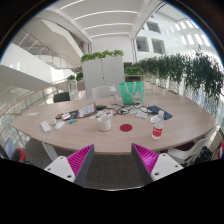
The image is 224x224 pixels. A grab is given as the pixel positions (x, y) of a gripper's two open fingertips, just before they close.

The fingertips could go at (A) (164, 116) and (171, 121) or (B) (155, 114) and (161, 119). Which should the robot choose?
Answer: B

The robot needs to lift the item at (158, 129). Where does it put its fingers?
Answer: [[155, 115], [164, 119]]

